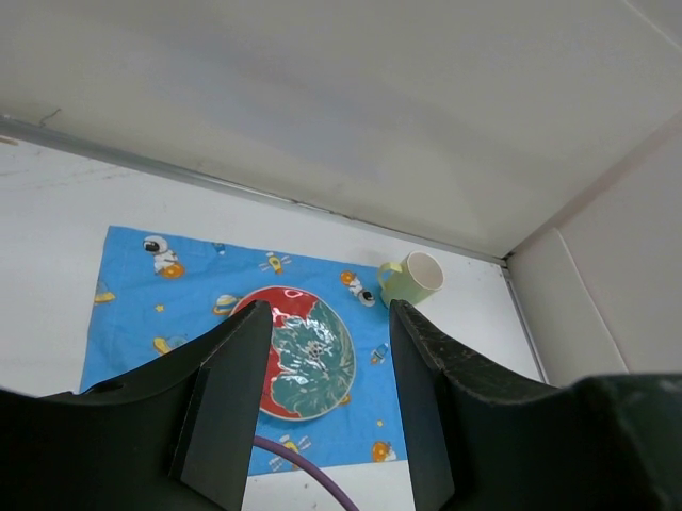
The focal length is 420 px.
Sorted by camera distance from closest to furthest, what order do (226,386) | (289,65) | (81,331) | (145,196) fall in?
(226,386) → (81,331) → (289,65) → (145,196)

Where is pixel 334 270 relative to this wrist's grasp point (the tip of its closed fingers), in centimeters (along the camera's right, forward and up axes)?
(-1.3, 64.4, -0.1)

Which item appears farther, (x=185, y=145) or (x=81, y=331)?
(x=185, y=145)

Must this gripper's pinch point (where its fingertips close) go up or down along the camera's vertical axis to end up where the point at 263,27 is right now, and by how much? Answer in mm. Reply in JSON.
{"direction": "up", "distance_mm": 342}

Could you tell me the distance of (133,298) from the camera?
0.583m

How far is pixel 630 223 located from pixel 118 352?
972 mm

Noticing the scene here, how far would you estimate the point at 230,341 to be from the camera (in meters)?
0.101

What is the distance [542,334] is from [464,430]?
1.057m

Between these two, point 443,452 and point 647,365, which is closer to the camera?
point 443,452

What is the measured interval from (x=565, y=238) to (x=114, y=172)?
38.21 inches

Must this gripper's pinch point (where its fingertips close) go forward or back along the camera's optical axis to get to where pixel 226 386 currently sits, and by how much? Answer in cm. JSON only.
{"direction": "back", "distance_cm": 5.4}

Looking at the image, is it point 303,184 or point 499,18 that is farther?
point 303,184

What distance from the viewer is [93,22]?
547 mm

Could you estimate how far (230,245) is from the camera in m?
0.714

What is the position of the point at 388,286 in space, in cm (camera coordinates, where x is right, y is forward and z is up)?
(8.3, 78.1, -4.7)

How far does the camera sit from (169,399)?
0.219 ft

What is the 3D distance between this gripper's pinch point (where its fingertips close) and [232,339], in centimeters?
5.1

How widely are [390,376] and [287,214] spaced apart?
0.362 metres

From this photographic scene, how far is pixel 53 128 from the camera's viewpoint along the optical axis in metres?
0.663

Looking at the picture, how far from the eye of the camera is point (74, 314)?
536 mm

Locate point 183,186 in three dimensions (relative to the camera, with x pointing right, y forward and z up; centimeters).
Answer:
(-28.3, 73.5, 13.2)

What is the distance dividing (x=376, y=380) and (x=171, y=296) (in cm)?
35.6

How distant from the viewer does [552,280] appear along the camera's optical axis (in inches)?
39.77

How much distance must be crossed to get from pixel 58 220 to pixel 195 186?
22.4 centimetres

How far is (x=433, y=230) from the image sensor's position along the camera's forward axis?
0.992 meters

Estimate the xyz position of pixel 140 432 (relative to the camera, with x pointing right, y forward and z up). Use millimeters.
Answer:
(-28, 57, -23)

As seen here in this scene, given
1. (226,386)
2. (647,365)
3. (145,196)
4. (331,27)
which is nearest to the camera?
(226,386)
